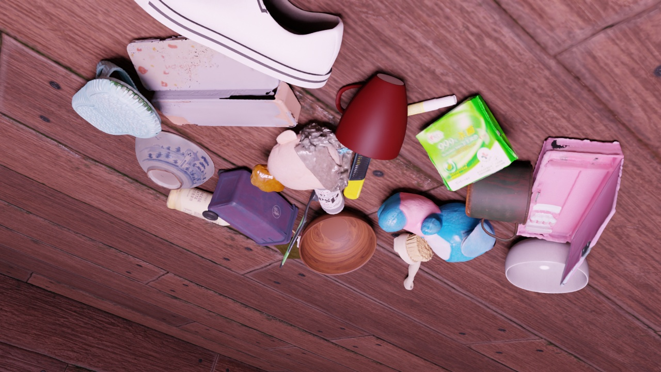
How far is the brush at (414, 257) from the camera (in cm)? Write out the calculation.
Opposite edges: (397, 235), (412, 289)
Real span across the line of sight ≈ 11.7 cm
Apparent span = √((412 − 397)² + (289 − 235)²) = 56 px
Focal length ≈ 470 px
Distance from the camera = focal length × real span ÷ apparent span = 470 × 11.7 ÷ 56 = 98.2 cm
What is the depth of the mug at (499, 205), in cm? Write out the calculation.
Opposite edges: (512, 162), (511, 240)
Real span across the line of sight ≈ 11.0 cm
Apparent span = √((512 − 511)² + (240 − 162)²) = 78 px
Distance from the camera = focal length × real span ÷ apparent span = 470 × 11.0 ÷ 78 = 66.3 cm
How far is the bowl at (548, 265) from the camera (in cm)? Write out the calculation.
Opposite edges: (505, 260), (589, 275)
Real span across the line of sight ≈ 14.8 cm
Apparent span = √((589 − 505)² + (275 − 260)²) = 85 px
Distance from the camera = focal length × real span ÷ apparent span = 470 × 14.8 ÷ 85 = 81.8 cm
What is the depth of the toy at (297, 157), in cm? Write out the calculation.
Opposite edges: (253, 182), (348, 181)
Real span across the line of sight ≈ 14.5 cm
Apparent span = √((348 − 253)² + (182 − 181)²) = 95 px
Distance from the camera = focal length × real span ÷ apparent span = 470 × 14.5 ÷ 95 = 71.7 cm
